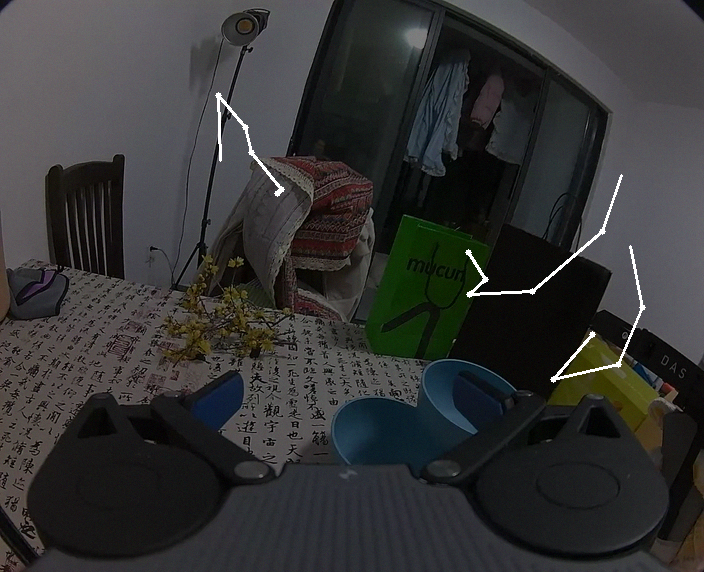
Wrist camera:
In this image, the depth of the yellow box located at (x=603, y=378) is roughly 47.2 centimeters.
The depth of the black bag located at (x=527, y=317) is 58.6 centimeters.
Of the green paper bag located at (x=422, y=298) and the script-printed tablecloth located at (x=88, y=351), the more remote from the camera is the green paper bag.
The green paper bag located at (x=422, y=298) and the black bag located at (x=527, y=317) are 22.1 centimeters apart.
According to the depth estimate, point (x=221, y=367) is 49.2 centimeters from the camera.
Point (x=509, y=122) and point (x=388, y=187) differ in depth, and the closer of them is point (x=388, y=187).
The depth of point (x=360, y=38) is 157.2 centimeters.
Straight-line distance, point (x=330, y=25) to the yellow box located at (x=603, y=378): 210.7 centimeters.
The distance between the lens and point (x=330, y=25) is 147.7 centimeters.
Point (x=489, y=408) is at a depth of 9.7 centimeters.
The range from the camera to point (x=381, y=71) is 168.9 centimeters.
